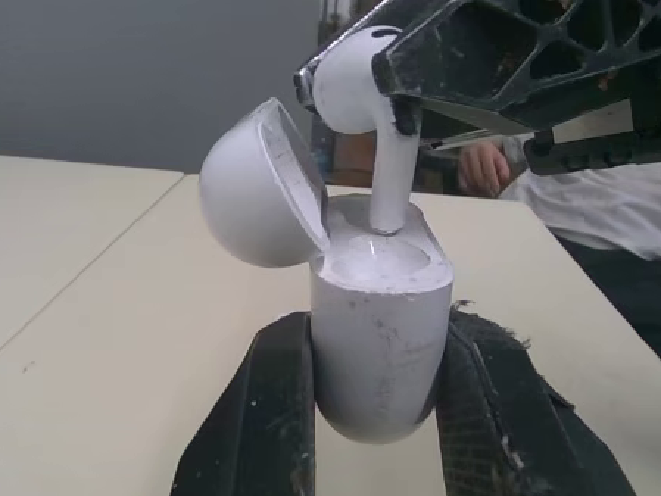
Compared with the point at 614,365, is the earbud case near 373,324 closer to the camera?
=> Yes
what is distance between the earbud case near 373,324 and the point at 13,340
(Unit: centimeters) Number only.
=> 28.2
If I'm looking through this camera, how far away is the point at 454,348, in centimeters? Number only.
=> 8.0
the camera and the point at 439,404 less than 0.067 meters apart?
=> No
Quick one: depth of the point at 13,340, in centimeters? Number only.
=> 29.6
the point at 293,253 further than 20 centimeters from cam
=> No
